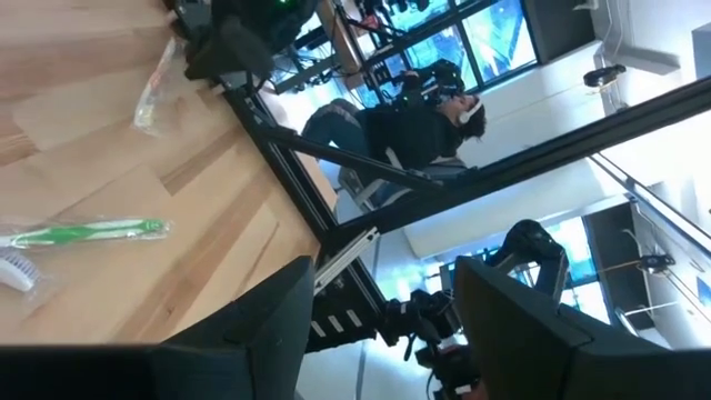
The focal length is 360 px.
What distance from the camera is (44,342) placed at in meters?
0.234

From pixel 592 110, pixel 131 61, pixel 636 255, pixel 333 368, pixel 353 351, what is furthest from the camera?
pixel 636 255

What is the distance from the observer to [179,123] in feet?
1.404

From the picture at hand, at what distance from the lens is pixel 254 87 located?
22.38 inches

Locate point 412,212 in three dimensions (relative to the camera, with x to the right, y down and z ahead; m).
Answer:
(0.091, 0.015, 0.596)

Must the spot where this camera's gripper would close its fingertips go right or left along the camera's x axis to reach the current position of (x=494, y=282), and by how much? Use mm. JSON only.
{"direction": "right", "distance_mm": 22}

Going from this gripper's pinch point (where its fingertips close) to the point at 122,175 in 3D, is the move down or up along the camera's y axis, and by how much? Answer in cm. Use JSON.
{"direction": "up", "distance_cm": 4.6}

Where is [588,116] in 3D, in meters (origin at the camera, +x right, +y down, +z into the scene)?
(2.601, -0.987, 4.026)

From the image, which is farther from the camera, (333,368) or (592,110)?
(592,110)

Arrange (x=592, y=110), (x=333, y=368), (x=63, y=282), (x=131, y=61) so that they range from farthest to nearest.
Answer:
(x=592, y=110)
(x=333, y=368)
(x=131, y=61)
(x=63, y=282)

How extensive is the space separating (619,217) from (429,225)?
2408 mm

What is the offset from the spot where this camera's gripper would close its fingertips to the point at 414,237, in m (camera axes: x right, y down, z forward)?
(0.735, 0.421, 4.606)

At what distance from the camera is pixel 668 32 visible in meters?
3.116

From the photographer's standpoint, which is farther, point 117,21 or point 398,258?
point 398,258

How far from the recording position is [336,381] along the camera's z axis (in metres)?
2.154

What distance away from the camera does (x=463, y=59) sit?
13.668 feet

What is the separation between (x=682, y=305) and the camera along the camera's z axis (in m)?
4.001

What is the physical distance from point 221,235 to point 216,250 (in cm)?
2.5

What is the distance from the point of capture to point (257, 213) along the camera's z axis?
50.8 centimetres

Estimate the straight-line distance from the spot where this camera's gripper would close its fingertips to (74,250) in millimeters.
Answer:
278

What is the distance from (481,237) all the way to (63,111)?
15.357ft

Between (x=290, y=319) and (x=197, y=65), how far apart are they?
39.0 centimetres

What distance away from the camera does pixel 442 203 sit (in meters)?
0.579

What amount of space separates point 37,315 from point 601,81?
15.943 ft

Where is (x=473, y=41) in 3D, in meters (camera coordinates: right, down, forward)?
(1.332, -1.860, 4.111)

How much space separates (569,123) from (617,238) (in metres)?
1.711

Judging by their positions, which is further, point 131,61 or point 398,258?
point 398,258
